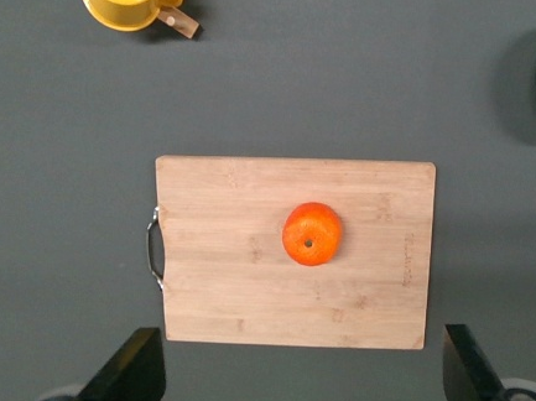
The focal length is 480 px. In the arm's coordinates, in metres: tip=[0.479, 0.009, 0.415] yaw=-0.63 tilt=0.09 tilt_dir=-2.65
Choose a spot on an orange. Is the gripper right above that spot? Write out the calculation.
Orange: at (313, 233)
Spot straight below the gripper: (340, 169)
Offset right in the image: about -0.029 m
Offset up in the image: about -0.061 m
Image right, in the arm's axes = (cos(yaw), sin(yaw)) = (cos(-0.63), sin(-0.63)) = (0.808, -0.589)
Image up, in the arm's axes = (-sin(yaw), cos(yaw)) = (0.589, 0.808)
Move = offset right * image right + offset up * image up = -0.029 * (0.808, -0.589) + (-0.061) * (0.589, 0.808) = (-0.059, -0.032) m
Goal = tip + move = (0.479, 0.009) + (-0.059, -0.032) = (0.420, -0.023) m
Length of the move = sqrt((-0.059)^2 + (-0.032)^2) = 0.067 m
Lined up (within 0.02 m)? 0.067 >= 0.02, so no
